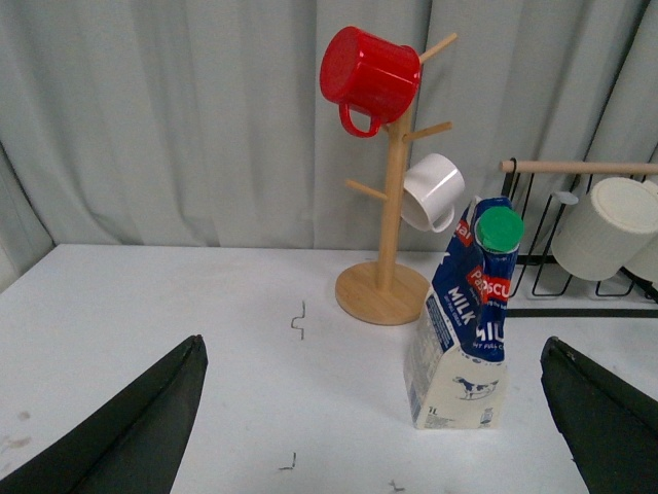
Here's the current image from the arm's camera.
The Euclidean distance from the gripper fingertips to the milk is 9.3 inches.
